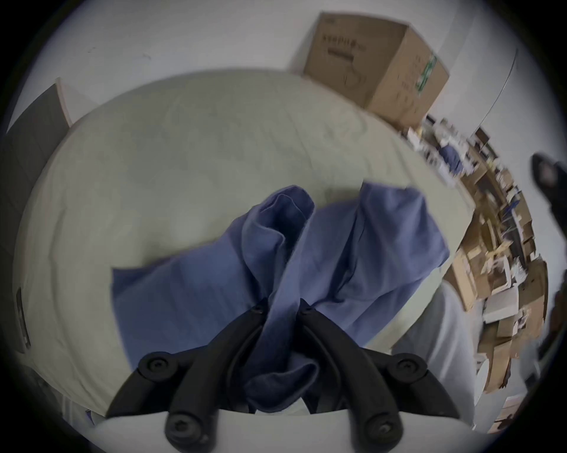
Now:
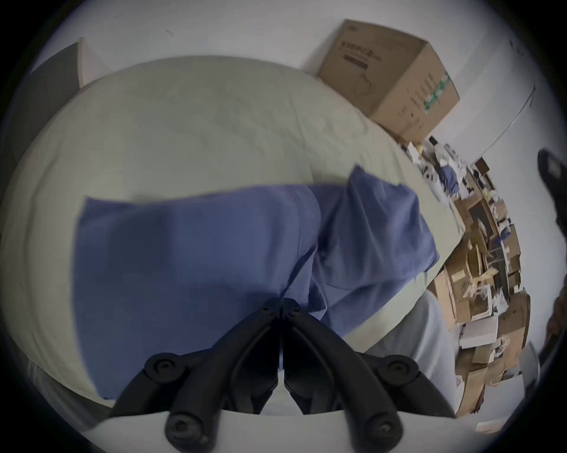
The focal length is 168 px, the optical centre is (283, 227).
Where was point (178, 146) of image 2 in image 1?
[187, 186]
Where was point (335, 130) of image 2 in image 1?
[336, 135]
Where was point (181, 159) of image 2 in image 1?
[194, 201]
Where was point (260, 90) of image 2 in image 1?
[253, 104]
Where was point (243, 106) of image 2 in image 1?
[241, 127]
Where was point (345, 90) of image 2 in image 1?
[335, 85]
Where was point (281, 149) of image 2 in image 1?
[288, 172]
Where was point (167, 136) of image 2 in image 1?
[172, 176]
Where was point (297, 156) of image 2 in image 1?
[305, 176]
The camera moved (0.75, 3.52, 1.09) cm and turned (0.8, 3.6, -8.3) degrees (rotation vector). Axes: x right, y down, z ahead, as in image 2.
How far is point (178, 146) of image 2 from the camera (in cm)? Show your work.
Same point in image 1: (187, 186)
Lens distortion: too large to triangulate
Depth ≈ 16.8 cm
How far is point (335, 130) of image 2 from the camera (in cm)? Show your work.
Same point in image 1: (336, 135)
Lens distortion: too large to triangulate
Depth ≈ 32.4 cm
